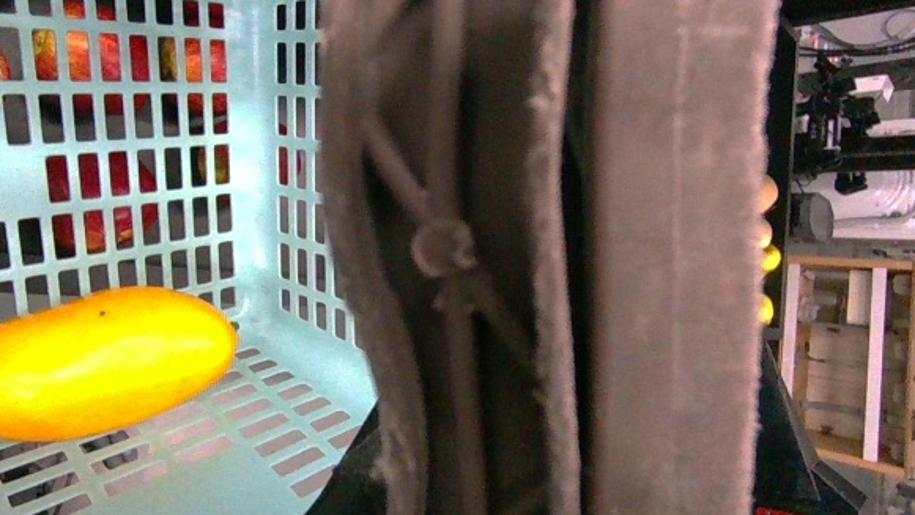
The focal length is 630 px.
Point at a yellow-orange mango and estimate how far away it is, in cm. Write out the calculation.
Location: (84, 364)
Opposite edges: (68, 302), (108, 431)
Size in pixels = sqrt((108 - 68)^2 + (431 - 302)^2) = 135 px
Real size ≈ 5.7 cm
Depth = focal length * real size / size in pixels = 630 * 5.7 / 135 = 26.6 cm
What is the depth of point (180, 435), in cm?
27.7
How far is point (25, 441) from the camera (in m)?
0.266
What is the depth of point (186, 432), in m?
0.280
